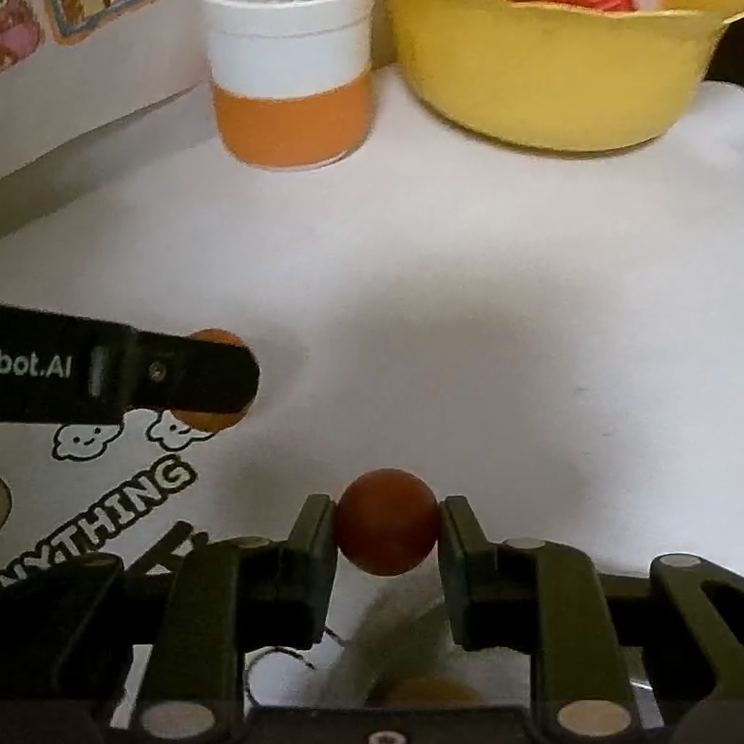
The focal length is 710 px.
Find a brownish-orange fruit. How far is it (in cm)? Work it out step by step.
Location: (387, 510)
Edge pixels: (387, 468), (387, 576)
Span in the image = 576 − 468 = 108 px
Physical span ≈ 2.1 cm
Depth = focal length × physical span ÷ span in the image = 710 × 2.1 ÷ 108 = 13.8 cm
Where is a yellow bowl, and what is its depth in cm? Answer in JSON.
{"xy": [556, 77], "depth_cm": 29.7}
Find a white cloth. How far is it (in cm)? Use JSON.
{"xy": [709, 343], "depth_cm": 26.8}
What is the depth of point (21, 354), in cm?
10.2
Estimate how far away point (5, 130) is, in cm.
26.8
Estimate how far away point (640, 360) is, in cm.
26.1
